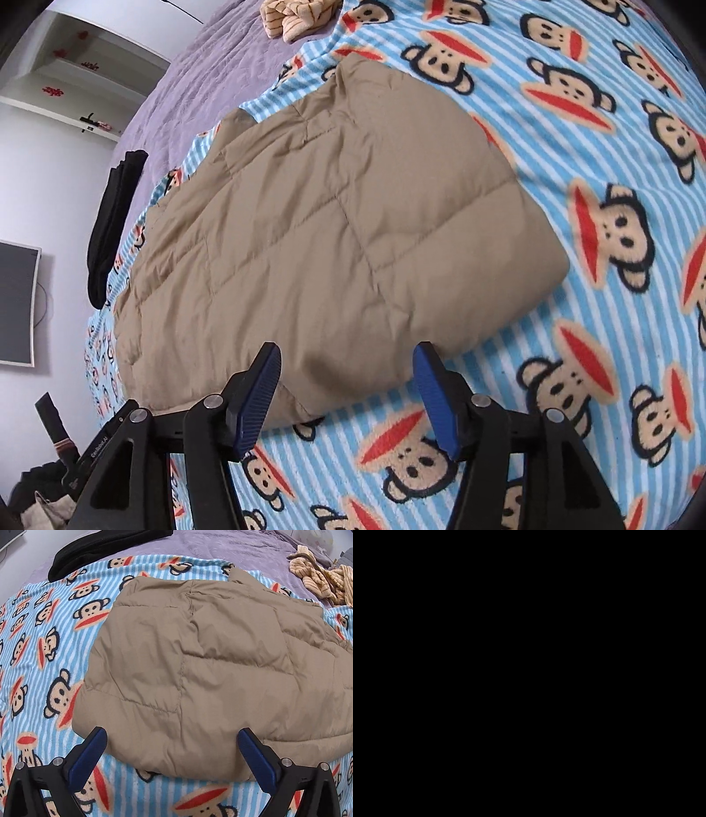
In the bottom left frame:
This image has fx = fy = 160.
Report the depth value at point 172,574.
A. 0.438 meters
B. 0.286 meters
B.
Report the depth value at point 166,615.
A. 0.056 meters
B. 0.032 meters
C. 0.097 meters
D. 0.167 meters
D.
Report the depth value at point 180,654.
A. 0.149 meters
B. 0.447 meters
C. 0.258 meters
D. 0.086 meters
A.
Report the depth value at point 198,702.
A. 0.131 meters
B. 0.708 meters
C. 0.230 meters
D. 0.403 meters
A.
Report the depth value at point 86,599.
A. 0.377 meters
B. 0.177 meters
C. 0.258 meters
C.
